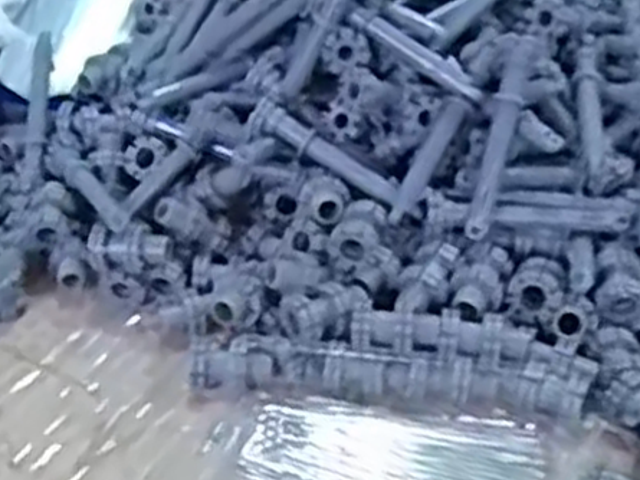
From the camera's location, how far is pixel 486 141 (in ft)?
1.642

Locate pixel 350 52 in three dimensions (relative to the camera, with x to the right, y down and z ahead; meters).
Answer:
(0.014, -0.091, 0.506)

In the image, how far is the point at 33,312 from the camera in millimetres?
518

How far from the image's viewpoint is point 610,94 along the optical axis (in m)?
0.538

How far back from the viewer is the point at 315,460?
0.455 m

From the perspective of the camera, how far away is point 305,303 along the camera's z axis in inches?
18.66

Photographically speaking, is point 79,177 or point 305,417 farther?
point 79,177

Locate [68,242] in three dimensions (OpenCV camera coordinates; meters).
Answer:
(-0.129, 0.001, 0.526)

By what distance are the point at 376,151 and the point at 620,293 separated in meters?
0.133

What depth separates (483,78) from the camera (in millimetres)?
507

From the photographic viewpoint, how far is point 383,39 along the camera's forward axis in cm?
50.9

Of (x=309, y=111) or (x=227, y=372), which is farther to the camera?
(x=309, y=111)

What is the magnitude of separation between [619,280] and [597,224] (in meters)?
0.029

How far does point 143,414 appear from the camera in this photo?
47.1 centimetres

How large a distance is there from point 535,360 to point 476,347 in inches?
1.24

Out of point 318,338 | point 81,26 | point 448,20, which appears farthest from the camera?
point 81,26

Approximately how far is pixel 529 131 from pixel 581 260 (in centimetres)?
6.4

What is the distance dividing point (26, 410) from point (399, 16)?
0.847 feet

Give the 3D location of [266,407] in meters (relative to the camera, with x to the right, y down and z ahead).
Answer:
(-0.024, 0.075, 0.472)

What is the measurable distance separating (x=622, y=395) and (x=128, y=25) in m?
0.351

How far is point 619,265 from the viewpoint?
50.1cm

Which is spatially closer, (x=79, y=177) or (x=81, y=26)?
(x=79, y=177)

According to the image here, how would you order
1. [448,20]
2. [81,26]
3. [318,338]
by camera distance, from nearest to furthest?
[318,338] → [448,20] → [81,26]
